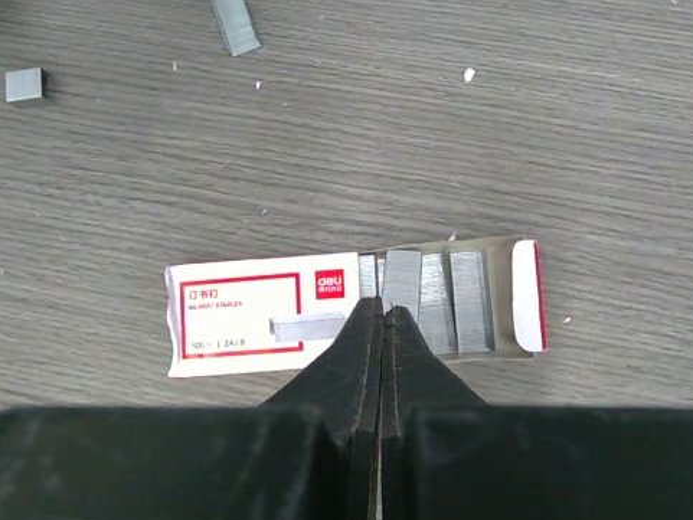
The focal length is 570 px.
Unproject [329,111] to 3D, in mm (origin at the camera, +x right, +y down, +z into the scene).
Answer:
(-6, -56, 213)

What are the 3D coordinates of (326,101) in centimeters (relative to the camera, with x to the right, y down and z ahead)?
(-0.7, -6.0, 21.3)

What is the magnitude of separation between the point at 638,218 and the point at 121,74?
0.203 m

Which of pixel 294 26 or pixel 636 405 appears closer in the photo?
pixel 636 405

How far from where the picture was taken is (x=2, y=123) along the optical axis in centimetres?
23.2

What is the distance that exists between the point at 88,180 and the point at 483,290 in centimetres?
15.5

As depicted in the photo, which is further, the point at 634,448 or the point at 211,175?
the point at 211,175

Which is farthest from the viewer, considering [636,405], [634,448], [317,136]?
[317,136]

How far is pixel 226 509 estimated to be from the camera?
0.105 ft

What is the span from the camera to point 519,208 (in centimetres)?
19.8

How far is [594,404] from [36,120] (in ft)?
0.771

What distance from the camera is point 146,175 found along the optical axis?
0.723 feet

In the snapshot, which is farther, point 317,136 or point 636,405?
point 317,136

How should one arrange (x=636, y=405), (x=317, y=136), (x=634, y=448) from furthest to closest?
(x=317, y=136), (x=636, y=405), (x=634, y=448)

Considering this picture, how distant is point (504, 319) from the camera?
187mm

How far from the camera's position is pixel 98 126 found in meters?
0.226

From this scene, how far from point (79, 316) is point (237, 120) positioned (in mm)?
94

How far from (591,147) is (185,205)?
152 millimetres

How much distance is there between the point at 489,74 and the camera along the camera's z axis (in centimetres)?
20.6

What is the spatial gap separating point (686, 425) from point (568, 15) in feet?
0.686

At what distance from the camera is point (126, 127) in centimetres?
22.4

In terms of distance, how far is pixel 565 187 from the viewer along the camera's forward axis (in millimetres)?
197

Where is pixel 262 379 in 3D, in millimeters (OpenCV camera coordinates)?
(-29, 43, 205)
